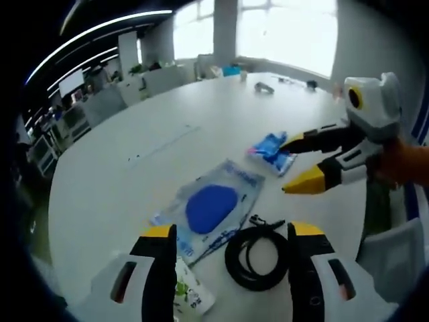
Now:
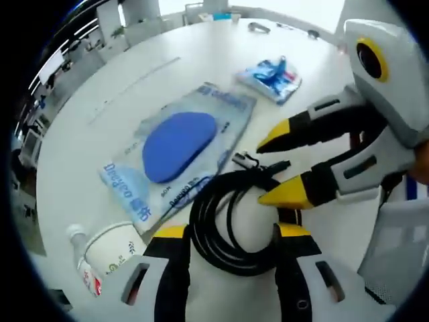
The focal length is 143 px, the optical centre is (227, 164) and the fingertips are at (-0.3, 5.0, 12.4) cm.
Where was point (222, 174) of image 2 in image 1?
[242, 229]
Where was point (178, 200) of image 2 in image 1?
[214, 244]
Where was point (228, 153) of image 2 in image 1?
[246, 216]
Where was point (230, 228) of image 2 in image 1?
[249, 261]
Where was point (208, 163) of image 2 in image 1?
[233, 221]
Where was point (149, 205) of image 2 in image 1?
[192, 246]
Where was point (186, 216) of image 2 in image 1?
[221, 253]
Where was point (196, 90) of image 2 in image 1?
[221, 167]
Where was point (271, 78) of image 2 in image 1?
[274, 156]
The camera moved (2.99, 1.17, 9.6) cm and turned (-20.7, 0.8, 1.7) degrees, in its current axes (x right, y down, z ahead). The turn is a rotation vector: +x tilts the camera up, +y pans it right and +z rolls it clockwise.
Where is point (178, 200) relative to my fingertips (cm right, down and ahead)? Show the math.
In image 1: (214, 244)
Lens distortion: large, but it has little effect on this depth
Corrected for the turn = (214, 244) rotated by (20.7, -0.8, -1.7) degrees = (215, 186)
Shift in x = 215 - 178 = 37 px
Pixels from centre = 215 - 227 = -12 px
Depth = (focal length · move right - pixels from centre · move ahead) / shift = (143 · 2.99 - (-12) · 9.6) / 37 = (427.57 - (-115.2)) / 37 = 542.77 / 37 = 14.7 cm
Right of the camera ≈ -5.4 cm
Down from the camera ≈ 3.9 cm
From the fingertips = (right, down, depth) - fingertips = (-5.4, 3.9, 14.7) - (-0.3, 5.0, 12.4) = (-5.1, -1.1, 2.3) cm
Would closing now pinch that exact spot? no
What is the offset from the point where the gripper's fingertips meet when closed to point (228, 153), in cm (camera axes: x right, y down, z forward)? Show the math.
In image 1: (246, 216)
Lens distortion: small
Corrected for the turn = (246, 216) rotated by (20.7, -0.8, -1.7) degrees = (244, 162)
Shift in x = 244 - 228 = 16 px
Pixels from centre = 244 - 227 = 17 px
Depth = (focal length · move right - pixels from centre · move ahead) / shift = (143 · 2.99 - 17 · 9.6) / 16 = (427.57 - 163.2) / 16 = 264.37 / 16 = 16.5 cm
Right of the camera = (x - centre x) · depth / focal length = (228 - 227) · 16.5 / 143 = 0.1 cm
Down from the camera = (y - centre y) · depth / focal length = (153 - 164) · 16.5 / 143 = -1.3 cm
From the fingertips = (right, down, depth) - fingertips = (0.1, -1.3, 16.5) - (-0.3, 5.0, 12.4) = (0.4, -6.3, 4.1) cm
Would closing now pinch that exact spot? no
